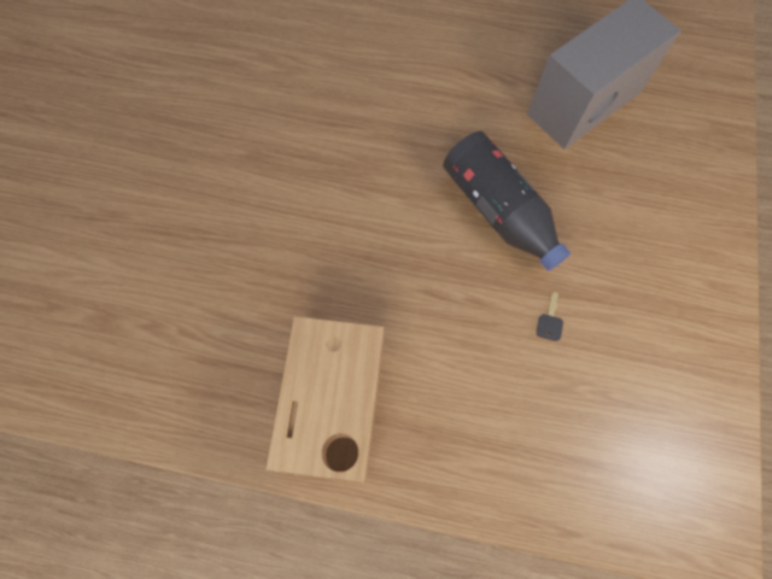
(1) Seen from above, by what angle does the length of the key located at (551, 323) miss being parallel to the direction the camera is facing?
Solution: 14 deg
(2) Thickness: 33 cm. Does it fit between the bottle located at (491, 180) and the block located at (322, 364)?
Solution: no
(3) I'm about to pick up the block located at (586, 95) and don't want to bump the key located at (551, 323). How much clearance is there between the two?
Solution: 18 cm
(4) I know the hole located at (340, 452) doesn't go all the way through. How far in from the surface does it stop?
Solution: 4 cm
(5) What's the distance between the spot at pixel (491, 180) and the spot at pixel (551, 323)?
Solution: 16 cm
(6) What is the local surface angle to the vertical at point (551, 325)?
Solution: 90 deg
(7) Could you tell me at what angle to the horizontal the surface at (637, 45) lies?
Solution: 0 deg
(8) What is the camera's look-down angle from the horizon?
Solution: 70 deg
